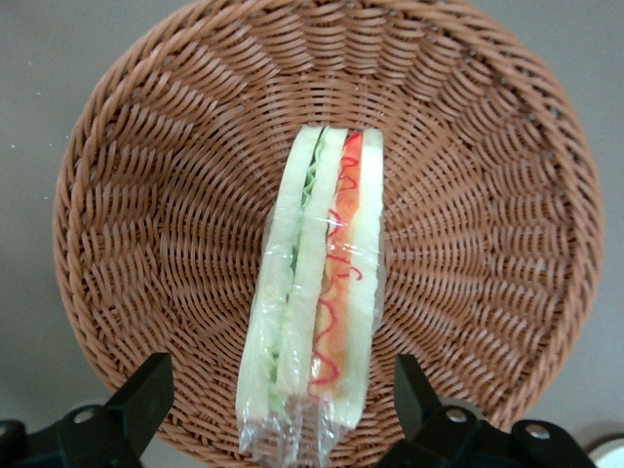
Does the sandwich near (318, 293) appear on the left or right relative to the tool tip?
right

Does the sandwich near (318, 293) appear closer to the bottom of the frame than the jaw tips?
no

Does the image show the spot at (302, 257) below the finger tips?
no

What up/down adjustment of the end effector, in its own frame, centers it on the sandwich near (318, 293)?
up 3.0cm

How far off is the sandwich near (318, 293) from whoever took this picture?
15.9cm

